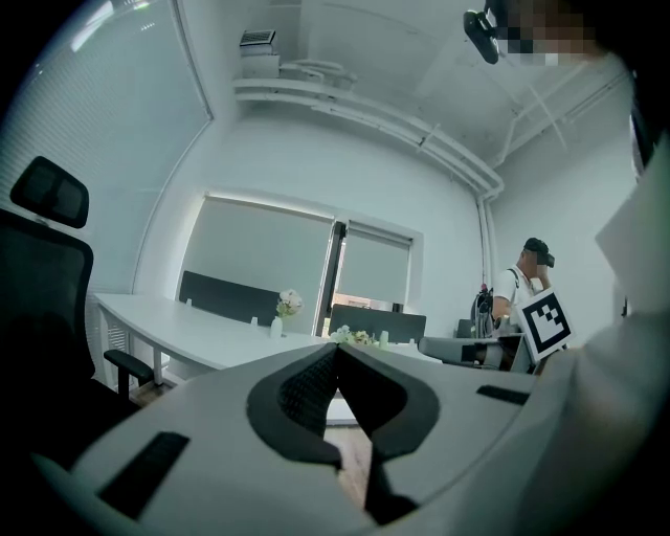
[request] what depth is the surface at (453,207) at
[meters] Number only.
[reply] 1.58
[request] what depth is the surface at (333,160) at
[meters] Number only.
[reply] 1.33
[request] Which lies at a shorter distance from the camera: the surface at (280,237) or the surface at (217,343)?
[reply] surface at (217,343)
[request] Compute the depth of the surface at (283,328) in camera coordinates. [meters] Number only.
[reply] 1.14
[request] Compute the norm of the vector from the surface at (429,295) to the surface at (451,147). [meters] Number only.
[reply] 1.66
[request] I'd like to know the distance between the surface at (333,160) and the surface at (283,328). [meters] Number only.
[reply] 1.54
